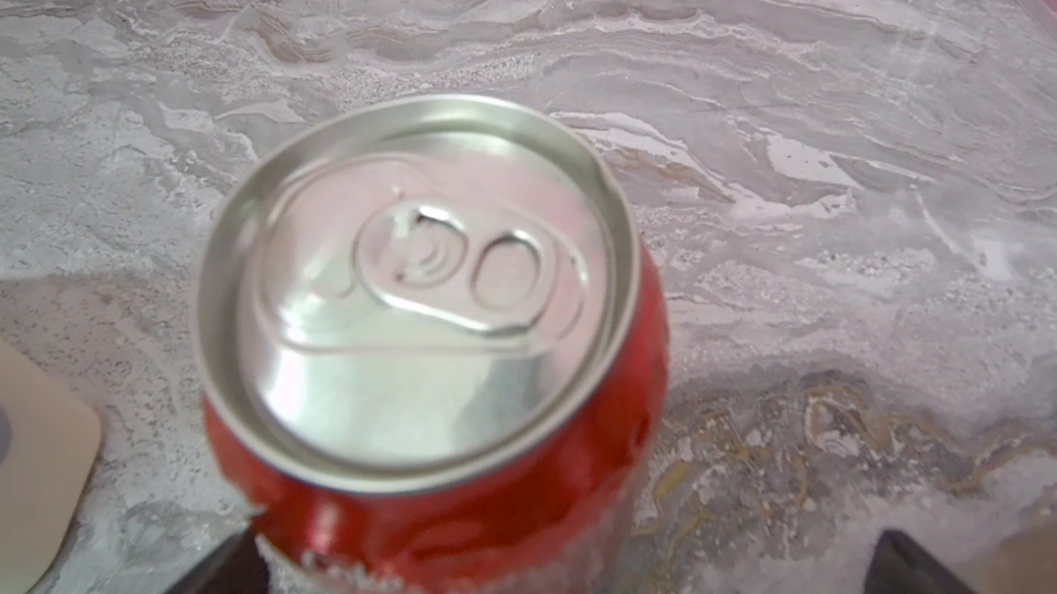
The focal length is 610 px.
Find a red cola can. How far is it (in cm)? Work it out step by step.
Location: (432, 307)
Endpoints: (195, 298), (653, 431)
Size in the image = sqrt((653 - 195)**2 + (431 - 298)**2) = 477 px
True size ~ 5.8 cm
Depth = focal length * true size / size in the image = 610 * 5.8 / 477 = 7.4 cm
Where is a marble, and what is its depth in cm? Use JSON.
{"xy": [972, 314], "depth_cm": 20.1}
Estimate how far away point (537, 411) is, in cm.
6.3
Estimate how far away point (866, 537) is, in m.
0.161
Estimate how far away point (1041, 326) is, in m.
0.198
